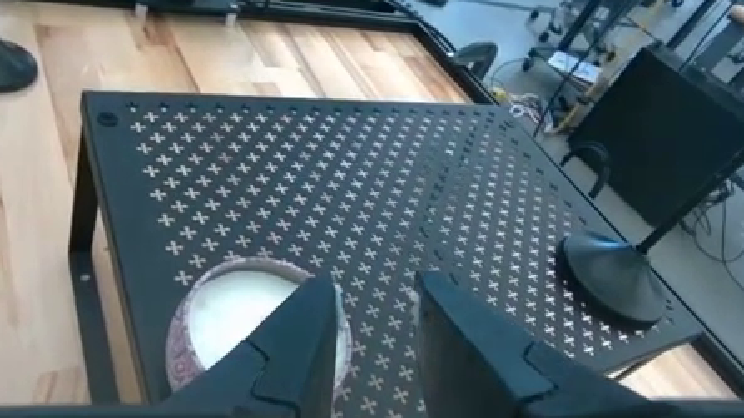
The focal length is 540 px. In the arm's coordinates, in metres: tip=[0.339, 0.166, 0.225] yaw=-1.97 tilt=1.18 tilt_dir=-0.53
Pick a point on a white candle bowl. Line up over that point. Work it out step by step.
White candle bowl: at (237, 318)
Going straight down, the gripper lands: below the picture
Offset right in the picture ≈ -0.018 m
Offset up in the picture ≈ 0.039 m
Picture right, in the arm's axes = (cos(yaw), sin(yaw)) = (cos(-1.97), sin(-1.97)) = (-0.389, -0.921)
Picture up, in the arm's axes = (-sin(yaw), cos(yaw)) = (0.921, -0.389)
Move = offset right × picture right + offset up × picture up = -0.018 × (-0.389, -0.921) + 0.039 × (0.921, -0.389) = (0.043, 0.001) m
Target = tip + move = (0.339, 0.166) + (0.043, 0.001) = (0.382, 0.167) m
Length of the move = √(0.043² + 0.001²) = 0.043 m
Already lined up (within 0.02 m)? 0.043 ≥ 0.02, so no
